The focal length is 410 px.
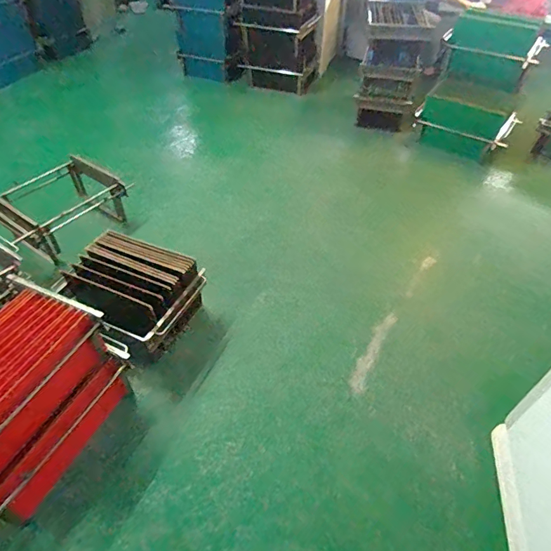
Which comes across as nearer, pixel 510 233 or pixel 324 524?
pixel 324 524

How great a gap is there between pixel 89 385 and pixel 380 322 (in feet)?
3.93

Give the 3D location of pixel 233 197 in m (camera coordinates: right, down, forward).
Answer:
(-0.268, -0.504, 2.625)

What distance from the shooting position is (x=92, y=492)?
4.472 ft

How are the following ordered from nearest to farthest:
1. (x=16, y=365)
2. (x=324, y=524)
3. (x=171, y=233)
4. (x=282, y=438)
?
(x=16, y=365) → (x=324, y=524) → (x=282, y=438) → (x=171, y=233)

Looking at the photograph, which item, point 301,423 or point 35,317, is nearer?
point 35,317

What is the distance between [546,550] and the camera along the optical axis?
3.705 feet

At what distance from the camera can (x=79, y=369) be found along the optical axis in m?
1.39

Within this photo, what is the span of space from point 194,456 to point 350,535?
1.917ft

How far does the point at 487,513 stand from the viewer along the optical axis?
1.35 metres

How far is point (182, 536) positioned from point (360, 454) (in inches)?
25.54

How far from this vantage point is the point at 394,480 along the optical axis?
4.647 ft

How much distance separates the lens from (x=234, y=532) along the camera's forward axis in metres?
1.29

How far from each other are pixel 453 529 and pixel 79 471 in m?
1.26

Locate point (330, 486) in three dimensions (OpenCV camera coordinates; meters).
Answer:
(0.190, 0.729, 1.410)

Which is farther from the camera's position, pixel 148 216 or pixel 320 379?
pixel 148 216

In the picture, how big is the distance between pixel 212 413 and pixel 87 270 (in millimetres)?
791

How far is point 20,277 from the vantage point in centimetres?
152.9

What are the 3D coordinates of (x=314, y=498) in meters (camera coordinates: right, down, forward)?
(0.133, 0.760, 1.389)

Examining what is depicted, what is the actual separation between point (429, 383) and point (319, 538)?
0.77m

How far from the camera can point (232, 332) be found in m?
1.79

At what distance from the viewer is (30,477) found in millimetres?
1246

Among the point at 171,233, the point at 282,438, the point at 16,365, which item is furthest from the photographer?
the point at 171,233
